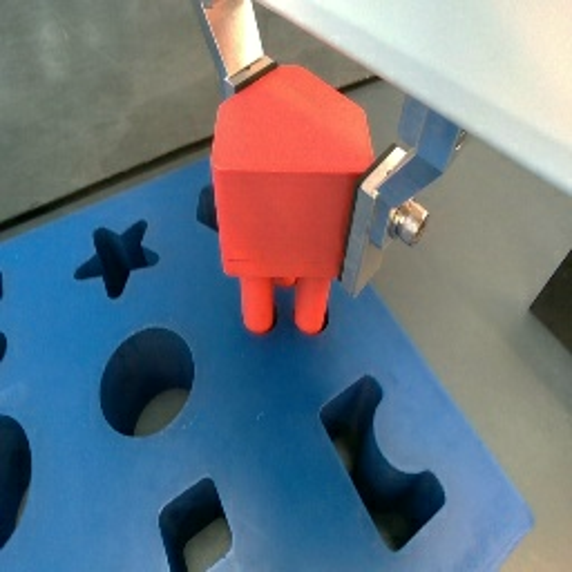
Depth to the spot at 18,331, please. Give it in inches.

6.8 inches

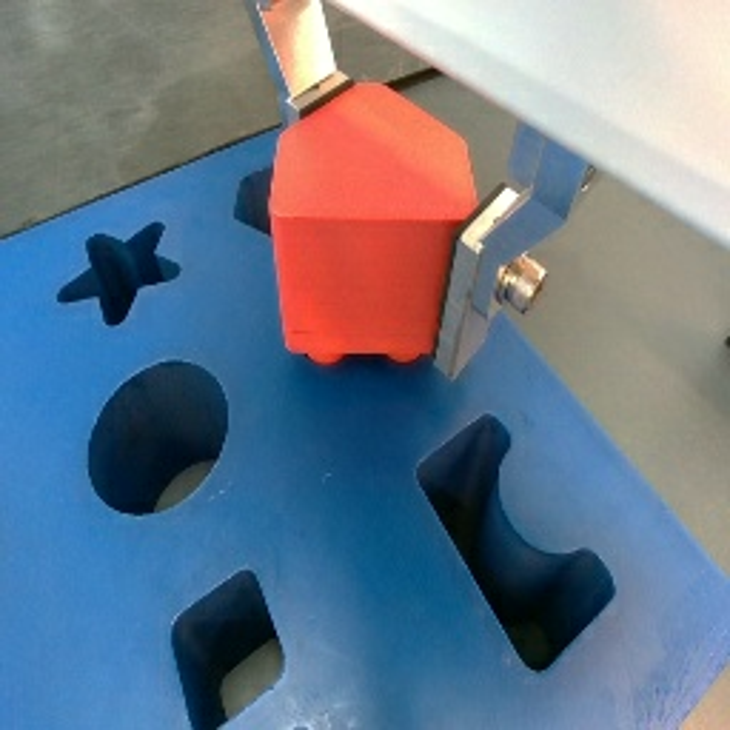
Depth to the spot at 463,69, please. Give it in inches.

3.0 inches

